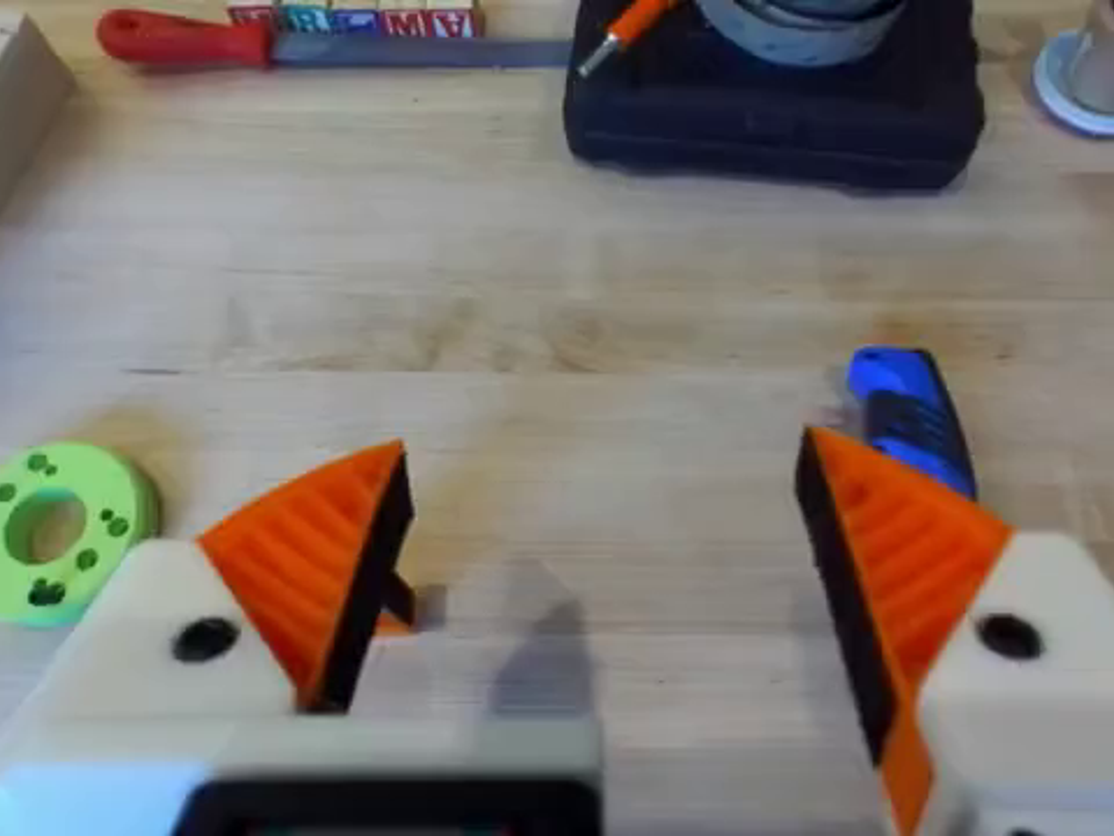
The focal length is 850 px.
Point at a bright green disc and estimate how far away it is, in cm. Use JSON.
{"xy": [42, 532], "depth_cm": 41.5}
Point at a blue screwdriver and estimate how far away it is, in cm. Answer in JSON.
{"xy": [901, 419], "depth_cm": 40.7}
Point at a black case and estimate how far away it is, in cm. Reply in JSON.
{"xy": [776, 84], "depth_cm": 46.1}
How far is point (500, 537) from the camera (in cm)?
41.8
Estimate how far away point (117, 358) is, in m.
0.46
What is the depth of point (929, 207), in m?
0.50
